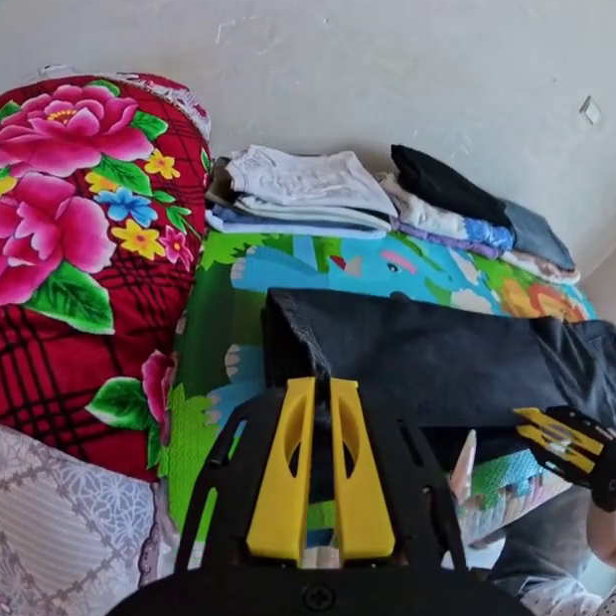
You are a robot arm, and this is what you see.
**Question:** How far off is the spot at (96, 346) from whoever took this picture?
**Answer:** ~10.1 in

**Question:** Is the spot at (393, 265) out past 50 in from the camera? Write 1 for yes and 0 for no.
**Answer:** 0

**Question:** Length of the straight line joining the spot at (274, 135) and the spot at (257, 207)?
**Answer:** ~20.3 in

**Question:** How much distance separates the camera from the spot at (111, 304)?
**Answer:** ~11.7 in

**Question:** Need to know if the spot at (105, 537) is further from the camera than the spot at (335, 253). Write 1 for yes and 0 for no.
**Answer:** 0

